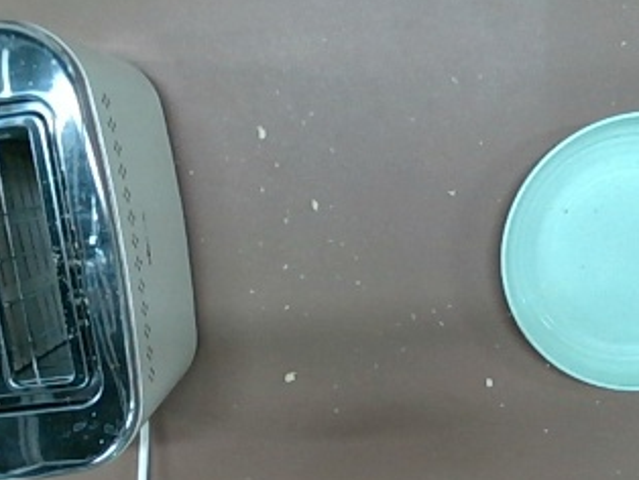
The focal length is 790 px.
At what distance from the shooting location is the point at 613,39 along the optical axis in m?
0.565

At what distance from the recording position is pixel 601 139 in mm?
562

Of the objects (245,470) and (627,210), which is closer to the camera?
(627,210)

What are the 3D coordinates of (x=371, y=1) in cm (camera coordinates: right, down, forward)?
(3.6, -16.8, 56.9)

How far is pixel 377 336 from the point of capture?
0.595 meters

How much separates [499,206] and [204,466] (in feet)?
0.994

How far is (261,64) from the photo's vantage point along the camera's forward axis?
577mm

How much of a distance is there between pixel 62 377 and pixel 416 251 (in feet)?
0.902

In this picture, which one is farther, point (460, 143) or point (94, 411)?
point (460, 143)

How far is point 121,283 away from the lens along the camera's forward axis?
1.369ft

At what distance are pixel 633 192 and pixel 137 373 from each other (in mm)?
369

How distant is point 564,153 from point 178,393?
1.109 feet

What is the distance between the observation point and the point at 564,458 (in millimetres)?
599

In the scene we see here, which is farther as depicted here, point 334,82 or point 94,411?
point 334,82

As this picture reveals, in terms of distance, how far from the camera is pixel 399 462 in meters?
0.605

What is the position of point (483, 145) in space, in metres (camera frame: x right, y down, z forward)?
(0.118, -0.067, 0.577)

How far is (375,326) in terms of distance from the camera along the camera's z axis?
59.4 cm

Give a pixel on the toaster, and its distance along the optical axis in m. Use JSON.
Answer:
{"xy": [125, 251], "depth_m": 0.422}
